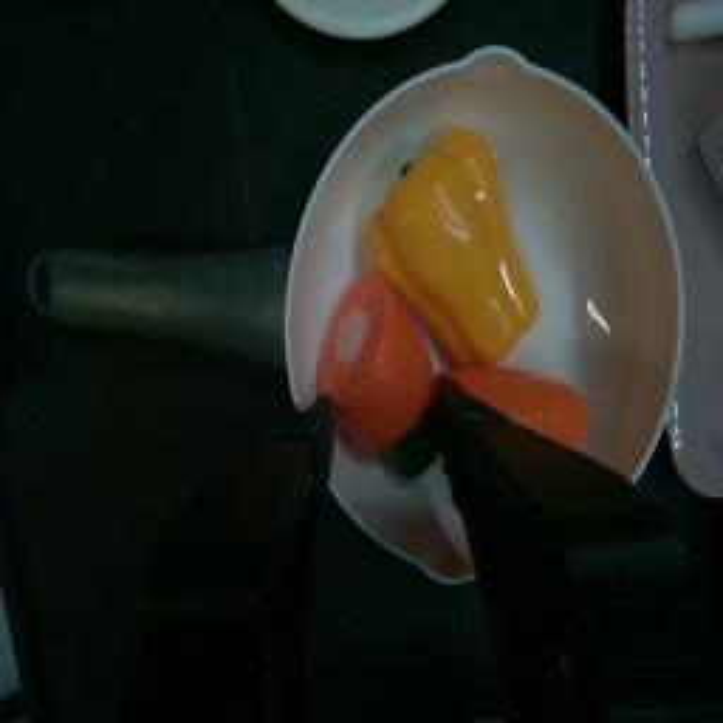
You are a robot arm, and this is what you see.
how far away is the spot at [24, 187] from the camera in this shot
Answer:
0.167 m
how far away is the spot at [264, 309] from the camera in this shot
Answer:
0.163 m
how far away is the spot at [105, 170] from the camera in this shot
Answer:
0.166 m
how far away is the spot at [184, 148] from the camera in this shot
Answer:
0.166 m
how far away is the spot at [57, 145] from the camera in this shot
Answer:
0.165 m
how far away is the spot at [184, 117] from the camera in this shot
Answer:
0.165 m
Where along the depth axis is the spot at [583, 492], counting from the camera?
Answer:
0.082 m
